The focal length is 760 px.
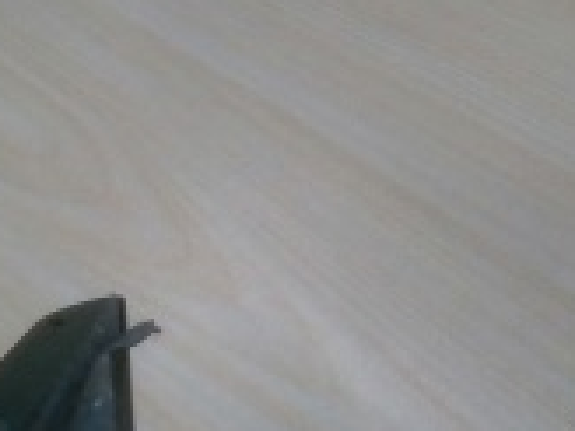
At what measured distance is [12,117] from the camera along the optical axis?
20.7 cm

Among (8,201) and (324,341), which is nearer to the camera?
(324,341)

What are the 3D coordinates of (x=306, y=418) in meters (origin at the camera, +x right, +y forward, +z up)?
(0.004, 0.141, -0.039)

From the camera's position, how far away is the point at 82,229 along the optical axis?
7.06 inches

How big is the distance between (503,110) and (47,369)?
0.136 metres

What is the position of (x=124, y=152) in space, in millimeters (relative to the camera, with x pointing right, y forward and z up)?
(-40, 192, 15)

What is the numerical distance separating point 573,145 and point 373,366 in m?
0.071

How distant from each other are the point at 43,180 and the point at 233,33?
2.59 inches

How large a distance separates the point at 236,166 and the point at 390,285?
50 mm

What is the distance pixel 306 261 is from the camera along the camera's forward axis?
0.164 meters

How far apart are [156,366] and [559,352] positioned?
0.079m

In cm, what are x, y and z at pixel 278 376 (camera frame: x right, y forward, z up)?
(-0.2, 14.8, -3.2)

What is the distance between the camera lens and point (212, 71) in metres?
0.207

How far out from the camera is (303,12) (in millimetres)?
216

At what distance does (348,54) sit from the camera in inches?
7.98

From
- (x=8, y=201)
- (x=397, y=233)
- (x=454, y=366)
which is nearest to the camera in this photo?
(x=454, y=366)

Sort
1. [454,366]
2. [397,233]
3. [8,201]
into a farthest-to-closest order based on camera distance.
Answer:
1. [8,201]
2. [397,233]
3. [454,366]

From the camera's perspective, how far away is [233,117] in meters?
0.195

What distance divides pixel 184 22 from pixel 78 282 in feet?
0.287

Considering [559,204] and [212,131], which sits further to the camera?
[212,131]

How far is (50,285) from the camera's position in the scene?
170 millimetres

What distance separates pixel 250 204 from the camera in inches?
6.94

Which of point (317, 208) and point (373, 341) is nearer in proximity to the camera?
point (373, 341)
